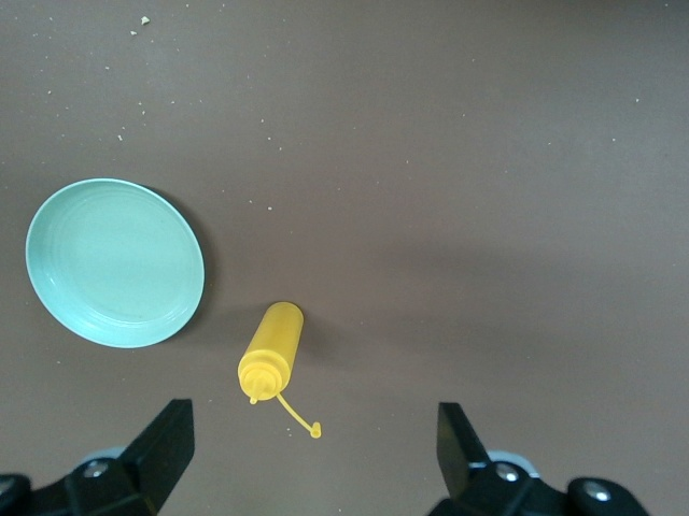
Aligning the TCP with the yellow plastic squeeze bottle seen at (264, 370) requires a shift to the left.
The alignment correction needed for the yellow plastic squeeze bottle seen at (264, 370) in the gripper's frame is 60 millimeters left and 60 millimeters down.
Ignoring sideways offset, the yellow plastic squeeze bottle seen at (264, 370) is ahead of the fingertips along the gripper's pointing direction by 194 millimeters.
